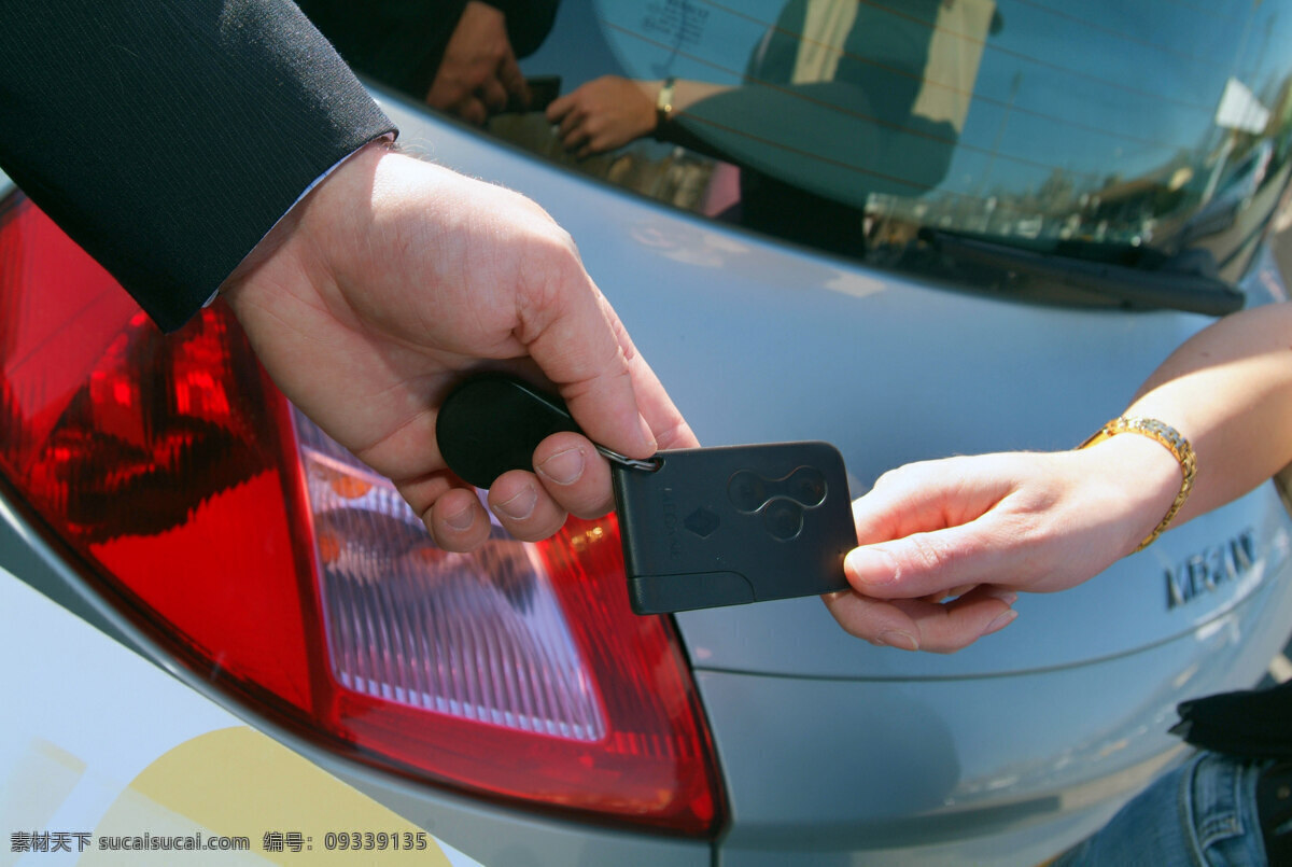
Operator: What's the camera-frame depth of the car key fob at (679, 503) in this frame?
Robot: 0.426 metres.
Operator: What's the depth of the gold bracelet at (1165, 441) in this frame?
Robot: 0.493 metres.
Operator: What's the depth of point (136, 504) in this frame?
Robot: 0.402 metres.
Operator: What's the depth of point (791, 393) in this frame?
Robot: 0.492 metres.
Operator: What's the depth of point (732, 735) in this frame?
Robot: 0.450 metres.
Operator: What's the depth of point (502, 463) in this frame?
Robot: 0.456 metres.
